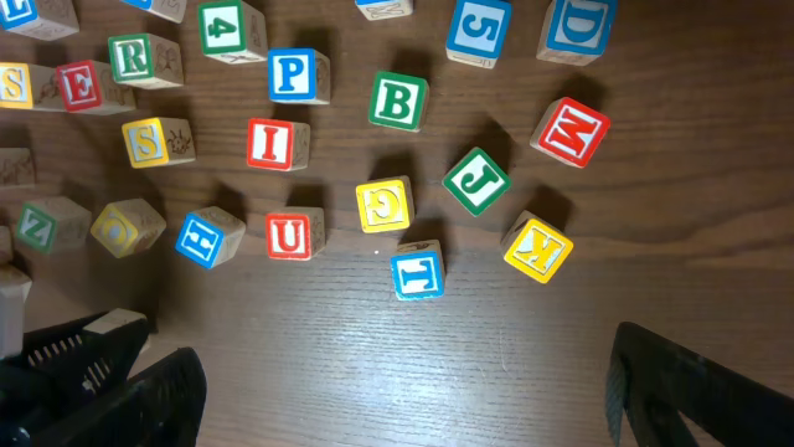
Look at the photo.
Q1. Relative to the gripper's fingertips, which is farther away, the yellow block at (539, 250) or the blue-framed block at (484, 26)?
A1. The blue-framed block

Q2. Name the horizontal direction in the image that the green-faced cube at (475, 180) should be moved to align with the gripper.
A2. Left

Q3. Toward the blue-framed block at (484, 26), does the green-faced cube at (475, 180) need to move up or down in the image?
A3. Up

